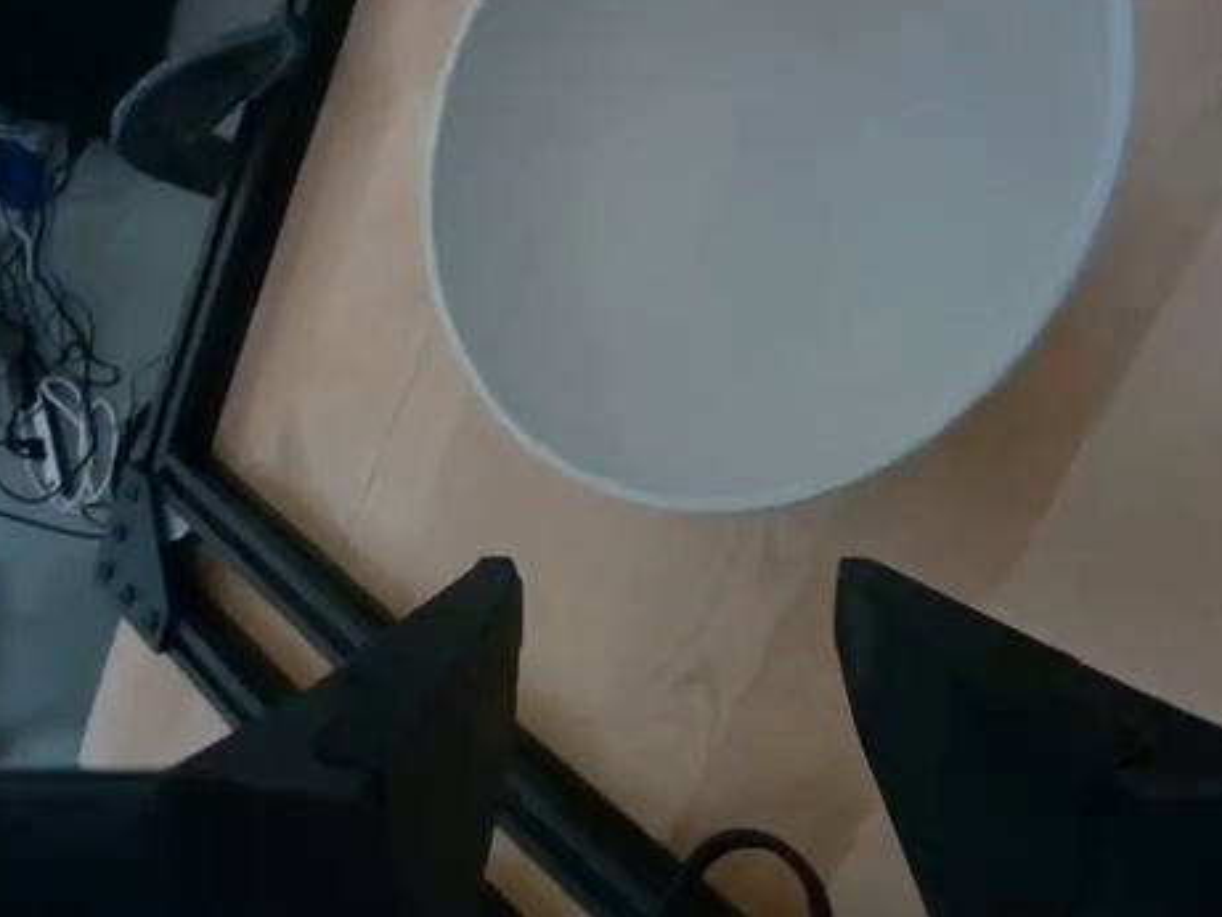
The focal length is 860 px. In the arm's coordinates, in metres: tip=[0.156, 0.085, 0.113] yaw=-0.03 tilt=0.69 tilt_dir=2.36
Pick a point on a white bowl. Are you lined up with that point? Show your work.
White bowl: pixel (772, 165)
Going straight down, the gripper lands at: (911, 572)
Offset right in the image ≈ -0.031 m
Offset up in the image ≈ 0.112 m
Image right, in the arm's axes = (cos(yaw), sin(yaw)) = (cos(-0.03), sin(-0.03)) = (1.000, -0.030)
Image up, in the arm's axes = (-sin(yaw), cos(yaw)) = (0.030, 1.000)
Move = offset right · image right + offset up · image up = -0.031 · (1.000, -0.030) + 0.112 · (0.030, 1.000) = (-0.028, 0.113) m
Goal = tip + move = (0.156, 0.085) + (-0.028, 0.113) = (0.128, 0.198) m
Length of the move = √((-0.028)² + 0.113²) = 0.116 m
Lined up (within 0.02 m)? 0.116 ≥ 0.02, so no
